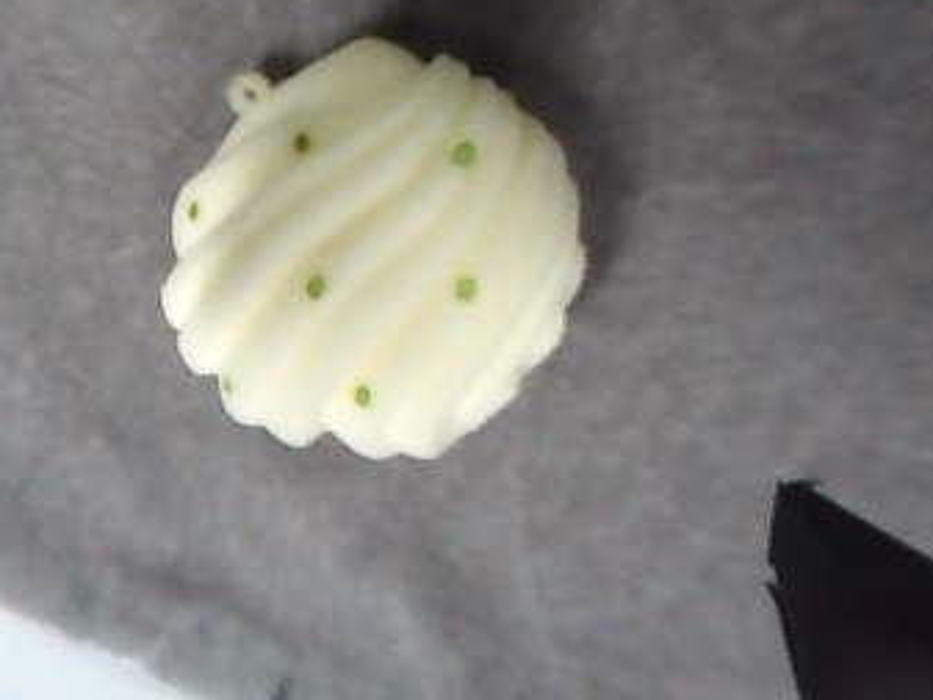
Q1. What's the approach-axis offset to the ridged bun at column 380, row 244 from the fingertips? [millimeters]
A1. Roughly 40 mm ahead of the tips.

